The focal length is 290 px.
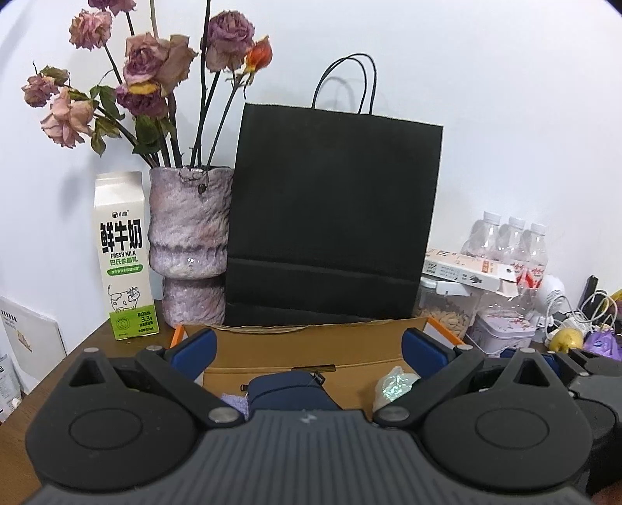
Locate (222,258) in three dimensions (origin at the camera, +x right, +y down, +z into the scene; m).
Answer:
(-0.118, -0.001, 0.382)

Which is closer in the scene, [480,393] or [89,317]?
[480,393]

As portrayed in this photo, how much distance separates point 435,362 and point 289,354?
263mm

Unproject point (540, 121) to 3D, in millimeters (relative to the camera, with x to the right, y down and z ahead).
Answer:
(450, -268, 382)

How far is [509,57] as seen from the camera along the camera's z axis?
1.145 ft

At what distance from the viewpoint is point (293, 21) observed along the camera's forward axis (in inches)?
14.23

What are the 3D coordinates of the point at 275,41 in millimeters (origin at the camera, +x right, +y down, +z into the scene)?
(-57, -355, 374)

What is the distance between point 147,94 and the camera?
227 millimetres

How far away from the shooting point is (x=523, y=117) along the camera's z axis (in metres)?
0.386

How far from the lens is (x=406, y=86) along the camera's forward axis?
0.392 meters

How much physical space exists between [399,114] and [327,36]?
17.9 cm

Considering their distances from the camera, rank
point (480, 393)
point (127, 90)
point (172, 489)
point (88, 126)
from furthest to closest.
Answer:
point (88, 126) > point (127, 90) > point (480, 393) > point (172, 489)

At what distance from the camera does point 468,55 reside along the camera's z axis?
0.360 metres

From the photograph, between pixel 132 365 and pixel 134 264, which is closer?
pixel 132 365

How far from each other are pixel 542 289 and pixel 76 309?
3.432ft

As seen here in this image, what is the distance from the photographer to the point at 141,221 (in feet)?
1.089

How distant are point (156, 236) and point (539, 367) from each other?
0.400m

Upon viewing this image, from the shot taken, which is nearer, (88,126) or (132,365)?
(132,365)

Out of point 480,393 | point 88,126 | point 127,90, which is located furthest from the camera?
point 88,126

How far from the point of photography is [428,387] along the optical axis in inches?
2.77

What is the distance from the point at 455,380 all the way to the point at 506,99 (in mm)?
548

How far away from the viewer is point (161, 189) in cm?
32.9

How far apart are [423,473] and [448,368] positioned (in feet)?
0.153
